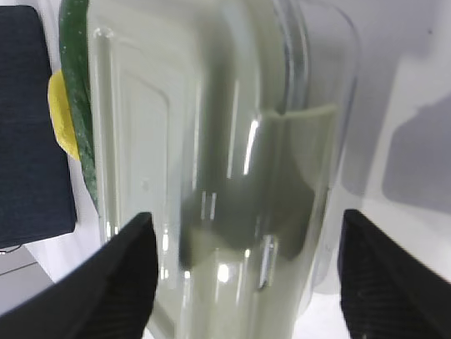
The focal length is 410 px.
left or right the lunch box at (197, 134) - Left
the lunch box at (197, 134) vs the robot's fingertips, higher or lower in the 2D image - Higher
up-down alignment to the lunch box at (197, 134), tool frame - Up by 36 mm
